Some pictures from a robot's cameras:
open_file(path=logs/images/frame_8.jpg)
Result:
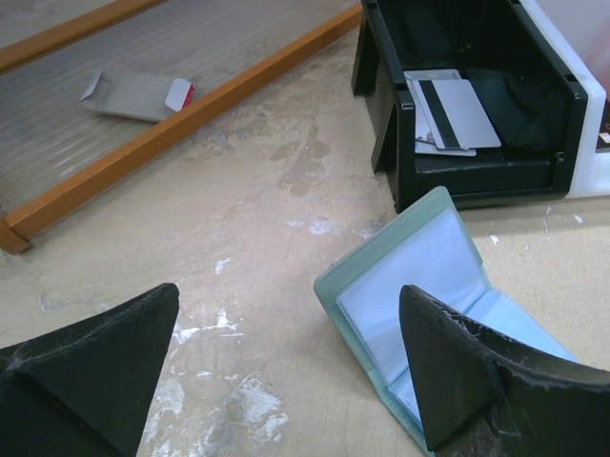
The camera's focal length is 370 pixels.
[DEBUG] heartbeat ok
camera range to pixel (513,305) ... 22.2 centimetres
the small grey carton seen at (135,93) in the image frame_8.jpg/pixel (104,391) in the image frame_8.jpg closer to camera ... pixel (104,391) in the image frame_8.jpg
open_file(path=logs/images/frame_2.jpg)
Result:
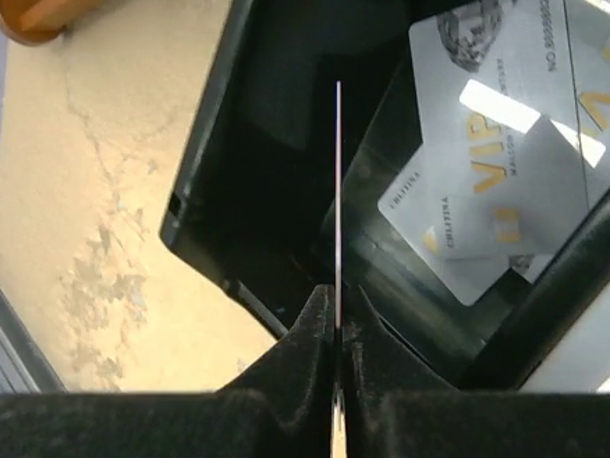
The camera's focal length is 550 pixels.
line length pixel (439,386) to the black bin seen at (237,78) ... 11.3 centimetres
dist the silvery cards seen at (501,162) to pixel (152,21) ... 22.3 centimetres
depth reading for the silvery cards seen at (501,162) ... 17.9 centimetres
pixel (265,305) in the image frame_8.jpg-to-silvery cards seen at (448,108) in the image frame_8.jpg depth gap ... 8.3 centimetres
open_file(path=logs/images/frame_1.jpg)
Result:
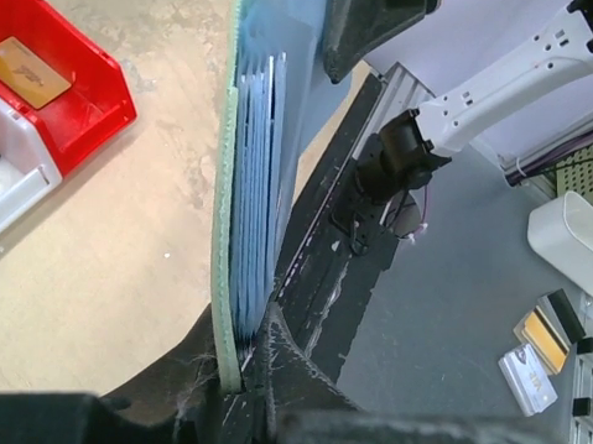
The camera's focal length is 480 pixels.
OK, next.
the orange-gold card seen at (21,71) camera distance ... 52.4 centimetres
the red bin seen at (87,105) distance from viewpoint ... 55.1 centimetres
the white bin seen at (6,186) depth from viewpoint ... 46.9 centimetres
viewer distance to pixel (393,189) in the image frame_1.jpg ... 67.8 centimetres
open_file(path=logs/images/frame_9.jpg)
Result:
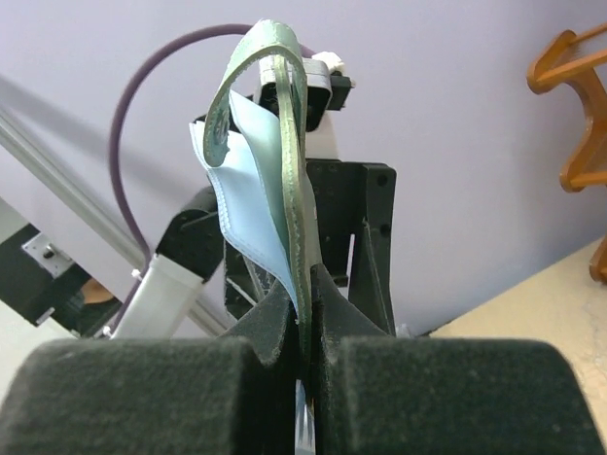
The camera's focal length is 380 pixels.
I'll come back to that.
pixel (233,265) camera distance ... 24.7 centimetres
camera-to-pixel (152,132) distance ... 62.9 centimetres
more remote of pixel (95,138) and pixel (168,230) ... pixel (95,138)
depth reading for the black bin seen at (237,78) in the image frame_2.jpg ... 16.2 centimetres
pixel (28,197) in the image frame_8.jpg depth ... 26.9 centimetres
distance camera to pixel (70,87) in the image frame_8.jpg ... 32.8 centimetres
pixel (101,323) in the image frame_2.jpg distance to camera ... 40.9 centimetres
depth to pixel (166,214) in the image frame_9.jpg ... 69.2 centimetres
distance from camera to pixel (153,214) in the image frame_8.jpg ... 26.6 centimetres
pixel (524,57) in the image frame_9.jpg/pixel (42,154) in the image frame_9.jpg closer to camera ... pixel (524,57) in the image frame_9.jpg
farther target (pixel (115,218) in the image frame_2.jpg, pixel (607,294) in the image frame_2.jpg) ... pixel (115,218) in the image frame_2.jpg
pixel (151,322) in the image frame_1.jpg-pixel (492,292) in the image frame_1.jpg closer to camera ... pixel (151,322) in the image frame_1.jpg
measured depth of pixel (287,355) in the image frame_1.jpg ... 9.8 centimetres
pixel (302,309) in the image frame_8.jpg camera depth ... 23.4 centimetres
